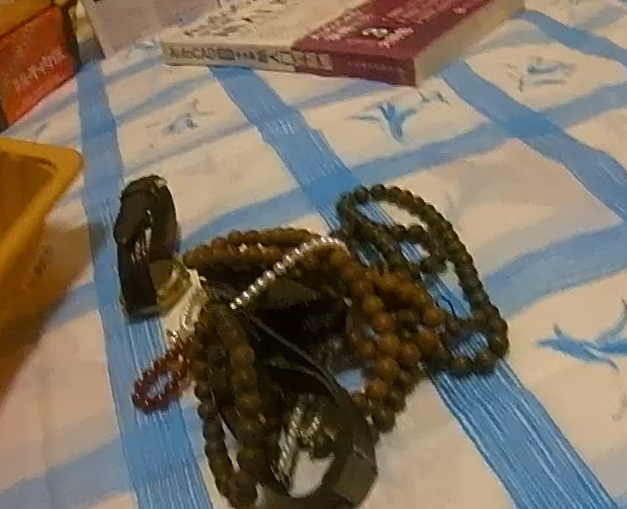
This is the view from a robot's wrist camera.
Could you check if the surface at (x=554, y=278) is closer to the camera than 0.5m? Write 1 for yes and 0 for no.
1
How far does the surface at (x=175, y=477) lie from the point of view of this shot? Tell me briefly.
Approximately 0.215m.
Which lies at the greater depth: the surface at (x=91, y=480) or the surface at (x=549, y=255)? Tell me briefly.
The surface at (x=549, y=255).
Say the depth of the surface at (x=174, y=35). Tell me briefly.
I'd estimate 0.558m.
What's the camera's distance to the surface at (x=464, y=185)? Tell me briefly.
0.311m or so.
